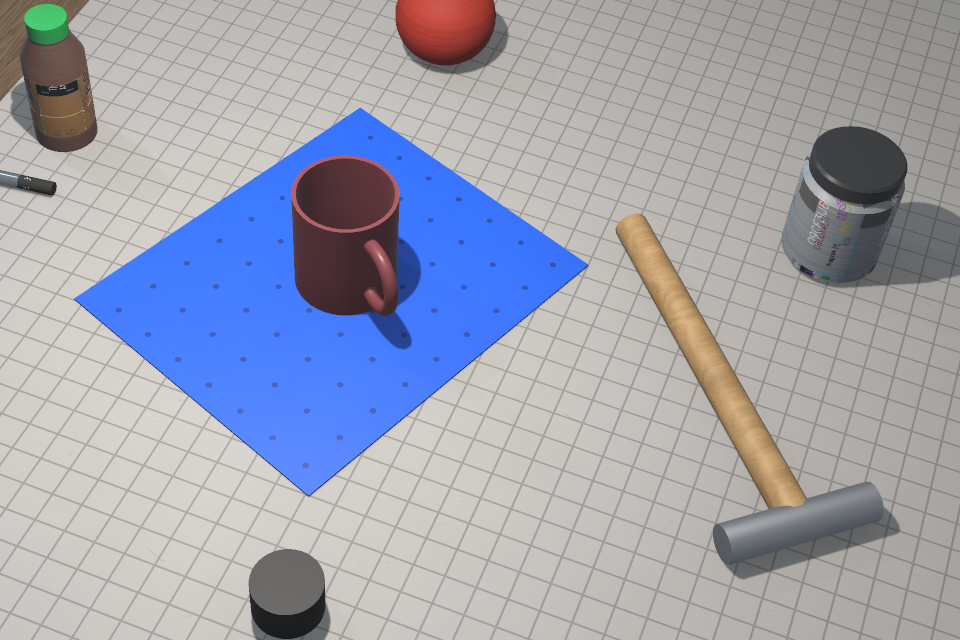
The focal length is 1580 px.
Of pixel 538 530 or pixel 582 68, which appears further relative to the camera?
pixel 582 68

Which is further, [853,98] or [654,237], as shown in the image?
[853,98]

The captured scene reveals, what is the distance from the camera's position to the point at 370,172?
3.651 ft

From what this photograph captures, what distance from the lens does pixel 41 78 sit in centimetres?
116.1

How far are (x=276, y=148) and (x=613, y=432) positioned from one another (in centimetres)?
36.3

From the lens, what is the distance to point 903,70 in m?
1.34

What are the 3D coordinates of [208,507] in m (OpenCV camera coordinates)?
(-0.175, 0.121, 1.019)

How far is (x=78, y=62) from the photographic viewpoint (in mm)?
1167

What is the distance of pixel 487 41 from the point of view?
1.29 meters

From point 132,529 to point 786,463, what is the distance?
428mm

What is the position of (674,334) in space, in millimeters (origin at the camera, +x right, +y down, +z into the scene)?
(138, 10, 1120)

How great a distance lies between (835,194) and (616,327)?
18.1 centimetres

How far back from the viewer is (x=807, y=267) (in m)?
1.17

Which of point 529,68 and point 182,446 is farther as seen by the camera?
point 529,68

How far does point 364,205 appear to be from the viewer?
3.743 ft

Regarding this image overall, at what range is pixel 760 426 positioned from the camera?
3.474 feet

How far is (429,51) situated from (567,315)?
27.0 centimetres
